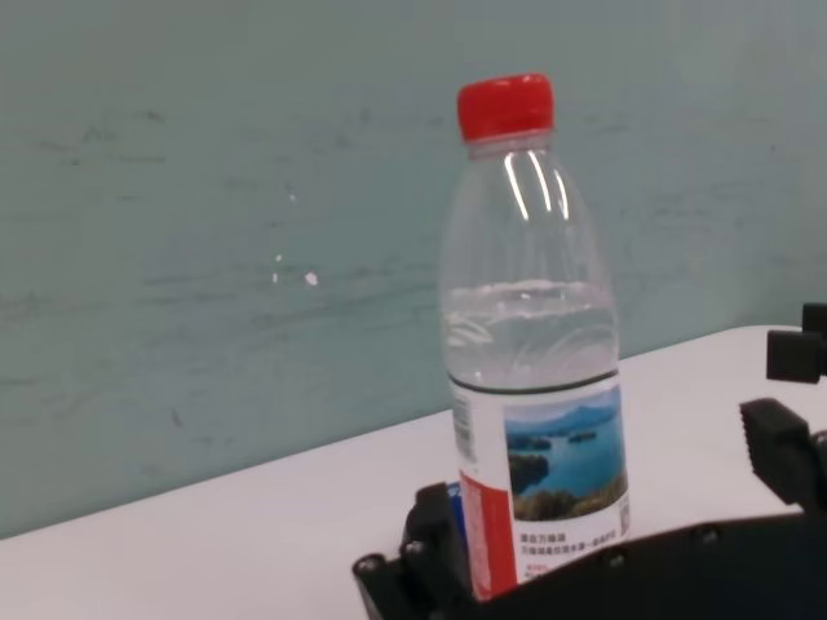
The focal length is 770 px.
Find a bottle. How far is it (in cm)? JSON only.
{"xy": [526, 304], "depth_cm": 25.0}
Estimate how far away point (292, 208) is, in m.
0.53
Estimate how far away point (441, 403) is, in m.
0.61
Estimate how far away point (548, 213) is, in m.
0.26
